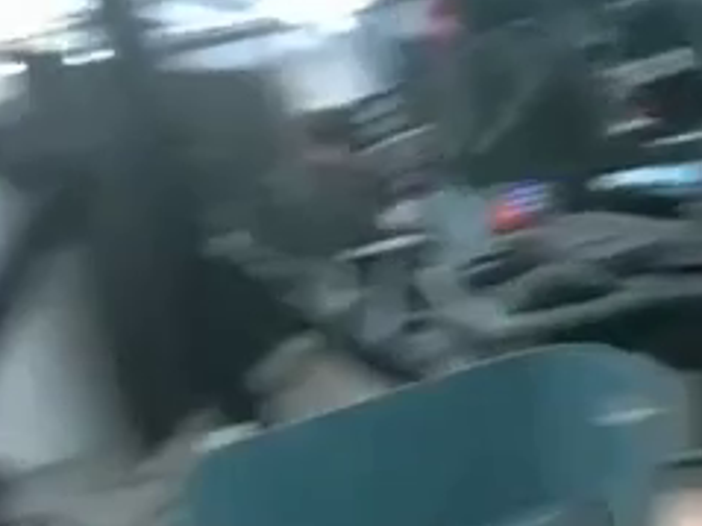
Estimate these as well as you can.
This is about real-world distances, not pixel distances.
distance from point (668,36) to point (674,304) is roughly 28.8 cm
The camera depth at point (674,304) is 66.7 cm.
Measured from the camera, the farther of point (668,36) and point (304,406) is point (304,406).
As far as I can tell, point (612,110) is 43.5 cm from the camera.
Seen from the camera, of point (259,336) and point (180,524) the further one is point (259,336).
Point (597,110) lies at roughly 43.3 cm from the camera.
